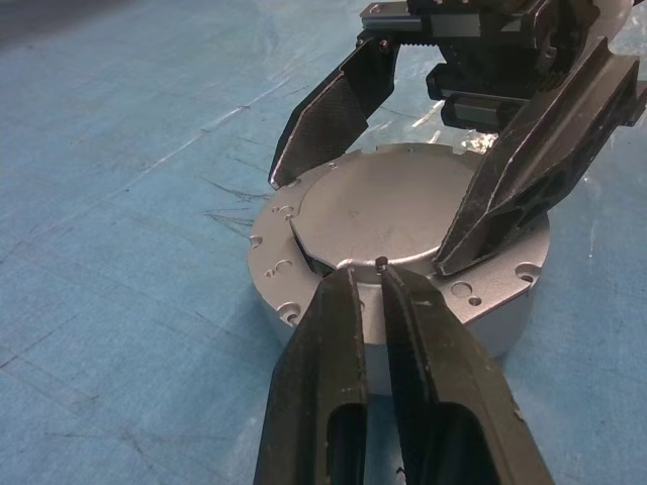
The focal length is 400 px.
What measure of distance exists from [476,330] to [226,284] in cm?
9.8

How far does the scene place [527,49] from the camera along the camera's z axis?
12.1 cm

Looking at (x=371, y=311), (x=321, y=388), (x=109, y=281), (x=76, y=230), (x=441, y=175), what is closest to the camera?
(x=321, y=388)

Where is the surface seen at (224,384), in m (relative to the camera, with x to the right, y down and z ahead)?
(-0.033, 0.046, 0.130)

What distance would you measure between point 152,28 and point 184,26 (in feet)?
0.108

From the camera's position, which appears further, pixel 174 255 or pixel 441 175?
pixel 174 255

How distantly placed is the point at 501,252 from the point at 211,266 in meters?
0.113

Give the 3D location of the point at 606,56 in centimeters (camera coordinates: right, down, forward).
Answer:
(7.7, -5.2, 10.7)

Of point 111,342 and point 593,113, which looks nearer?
point 593,113

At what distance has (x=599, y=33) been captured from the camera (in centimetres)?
12.1

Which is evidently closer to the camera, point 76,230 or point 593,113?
point 593,113

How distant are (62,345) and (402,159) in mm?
139

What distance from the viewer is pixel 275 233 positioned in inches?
5.04

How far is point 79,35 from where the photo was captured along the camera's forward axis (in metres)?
0.382

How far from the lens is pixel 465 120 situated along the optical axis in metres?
0.155

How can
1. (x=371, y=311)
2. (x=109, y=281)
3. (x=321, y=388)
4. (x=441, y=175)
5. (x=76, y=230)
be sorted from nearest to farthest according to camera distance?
(x=321, y=388) < (x=371, y=311) < (x=441, y=175) < (x=109, y=281) < (x=76, y=230)

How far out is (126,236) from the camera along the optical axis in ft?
0.590

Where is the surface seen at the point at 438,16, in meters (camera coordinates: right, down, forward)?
(0.037, -0.076, 0.128)

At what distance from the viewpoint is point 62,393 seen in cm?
12.9

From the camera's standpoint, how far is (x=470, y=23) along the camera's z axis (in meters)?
0.122

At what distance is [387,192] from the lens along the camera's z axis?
123mm

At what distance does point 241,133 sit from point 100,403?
0.166 meters

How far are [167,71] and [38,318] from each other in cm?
23.4
